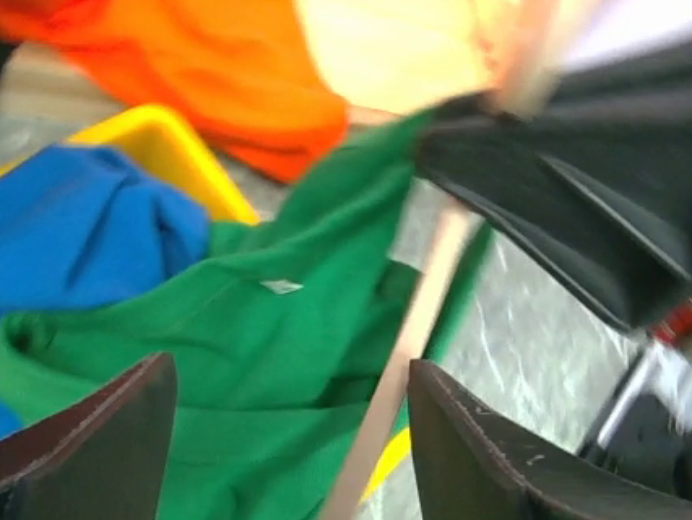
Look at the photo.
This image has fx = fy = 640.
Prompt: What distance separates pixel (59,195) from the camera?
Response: 0.284 meters

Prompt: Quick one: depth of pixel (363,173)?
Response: 0.264 meters

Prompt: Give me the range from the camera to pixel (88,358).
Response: 0.279 meters

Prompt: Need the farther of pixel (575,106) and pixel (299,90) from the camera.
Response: pixel (299,90)

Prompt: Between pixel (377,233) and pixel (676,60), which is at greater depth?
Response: pixel (377,233)

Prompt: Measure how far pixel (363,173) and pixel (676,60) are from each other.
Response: 0.124 meters

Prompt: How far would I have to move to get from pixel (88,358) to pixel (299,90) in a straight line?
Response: 0.233 meters

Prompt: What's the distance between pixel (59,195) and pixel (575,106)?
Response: 0.223 meters

